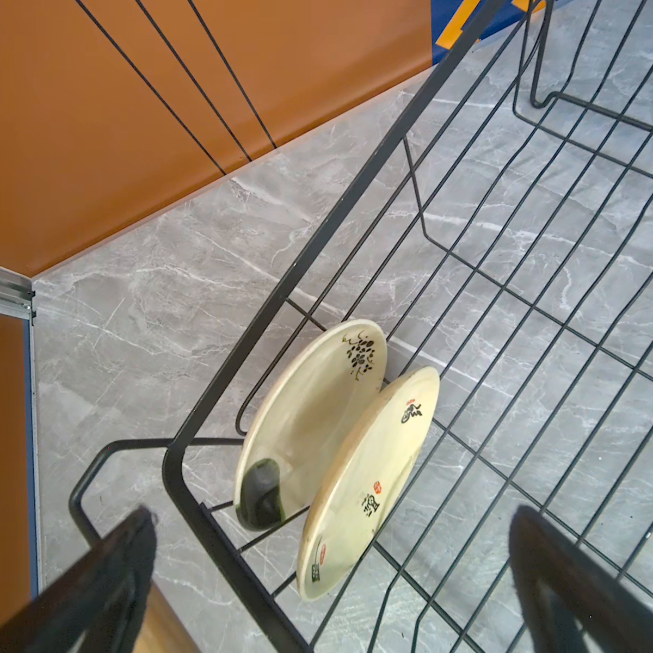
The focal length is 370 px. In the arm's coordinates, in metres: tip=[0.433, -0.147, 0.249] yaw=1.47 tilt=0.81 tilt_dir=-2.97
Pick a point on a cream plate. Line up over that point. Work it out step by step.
Cream plate: at (373, 463)
Where the gripper would land: (402, 471)
Offset right in the picture ≈ -0.019 m
Offset up in the picture ≈ 0.006 m
Picture right, in the arm's axes = (cos(yaw), sin(yaw)) = (cos(1.47), sin(1.47)) = (0.101, 0.995)
Picture up, in the arm's axes = (-sin(yaw), cos(yaw)) = (-0.995, 0.101)
Move = offset right * picture right + offset up * picture up = -0.019 * (0.101, 0.995) + 0.006 * (-0.995, 0.101) = (-0.008, -0.018) m
Goal = tip + move = (0.433, -0.147) + (-0.008, -0.018) = (0.425, -0.165) m
Length of the move = sqrt((-0.008)^2 + (-0.018)^2) = 0.01970 m
Lined up to begin with (within 0.02 m)? 0.01970 < 0.02, so yes
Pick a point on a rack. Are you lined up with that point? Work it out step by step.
Rack: at (598, 243)
Where the gripper would land: (402, 471)
Offset right in the picture ≈ 0.174 m
Offset up in the picture ≈ 0.169 m
Picture right, in the arm's axes = (cos(yaw), sin(yaw)) = (cos(1.47), sin(1.47)) = (0.101, 0.995)
Picture up, in the arm's axes = (-sin(yaw), cos(yaw)) = (-0.995, 0.101)
Move = offset right * picture right + offset up * picture up = 0.174 * (0.101, 0.995) + 0.169 * (-0.995, 0.101) = (-0.151, 0.190) m
Goal = tip + move = (0.433, -0.147) + (-0.151, 0.190) = (0.282, 0.043) m
Length of the move = sqrt((-0.151)^2 + 0.190^2) = 0.243 m
Lined up (within 0.02 m)? 0.243 >= 0.02, so no
